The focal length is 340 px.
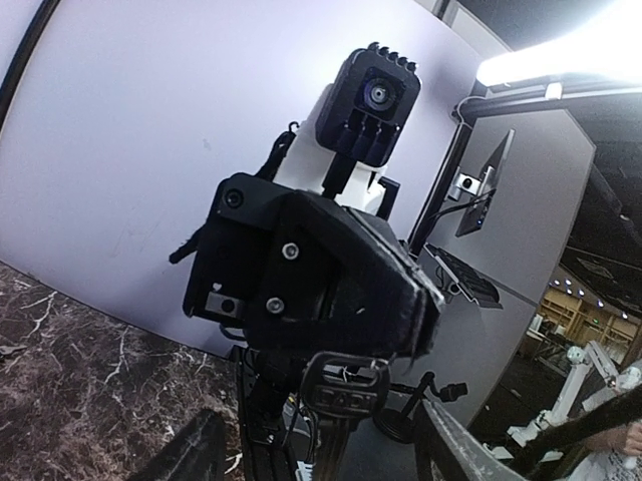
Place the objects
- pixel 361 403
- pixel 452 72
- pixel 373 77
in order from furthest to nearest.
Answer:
pixel 452 72 > pixel 373 77 > pixel 361 403

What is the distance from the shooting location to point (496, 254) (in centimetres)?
112.3

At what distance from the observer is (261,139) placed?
675 millimetres

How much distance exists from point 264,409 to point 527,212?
114.2 cm

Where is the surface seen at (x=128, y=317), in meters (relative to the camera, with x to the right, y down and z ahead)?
(-0.414, 0.169, 0.687)

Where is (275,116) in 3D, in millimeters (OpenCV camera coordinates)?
(-76, -256, 671)

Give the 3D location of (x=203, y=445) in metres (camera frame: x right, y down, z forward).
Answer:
(-0.027, 0.049, 0.071)

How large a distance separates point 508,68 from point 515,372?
5224 millimetres

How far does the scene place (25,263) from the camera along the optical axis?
1.986ft

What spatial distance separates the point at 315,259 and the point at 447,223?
0.971 meters

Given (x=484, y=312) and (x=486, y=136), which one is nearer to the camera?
(x=486, y=136)

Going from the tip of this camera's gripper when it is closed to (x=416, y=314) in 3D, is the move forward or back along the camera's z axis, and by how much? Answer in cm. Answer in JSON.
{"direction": "back", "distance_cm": 1.9}

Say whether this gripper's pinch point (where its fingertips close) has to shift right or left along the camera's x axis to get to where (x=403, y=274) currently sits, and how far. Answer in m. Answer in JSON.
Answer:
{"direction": "right", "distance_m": 0.019}

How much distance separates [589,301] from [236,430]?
648.7cm

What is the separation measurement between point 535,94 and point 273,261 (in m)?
0.627

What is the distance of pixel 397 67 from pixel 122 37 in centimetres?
70.1

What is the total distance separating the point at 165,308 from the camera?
0.703m

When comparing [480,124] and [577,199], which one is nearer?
[480,124]

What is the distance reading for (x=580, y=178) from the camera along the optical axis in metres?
1.173

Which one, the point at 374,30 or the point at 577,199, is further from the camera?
the point at 577,199

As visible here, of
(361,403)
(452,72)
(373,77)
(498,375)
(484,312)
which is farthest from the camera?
(498,375)

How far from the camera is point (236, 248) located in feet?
0.467

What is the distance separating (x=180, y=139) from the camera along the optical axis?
63.9cm

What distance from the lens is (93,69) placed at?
1.835 ft

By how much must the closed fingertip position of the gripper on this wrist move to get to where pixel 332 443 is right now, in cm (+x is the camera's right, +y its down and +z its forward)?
(0.4, 0.7, 0.0)

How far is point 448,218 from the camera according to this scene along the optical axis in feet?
3.286

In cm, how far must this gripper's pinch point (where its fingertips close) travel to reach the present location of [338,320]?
3.3
